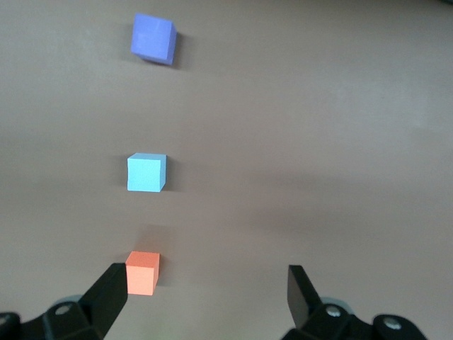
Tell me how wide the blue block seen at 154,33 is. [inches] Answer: about 2.8 inches
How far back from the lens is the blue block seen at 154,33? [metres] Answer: about 0.442 metres
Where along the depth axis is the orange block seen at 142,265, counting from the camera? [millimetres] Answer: about 547 millimetres
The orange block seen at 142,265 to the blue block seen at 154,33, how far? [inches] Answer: about 16.9 inches
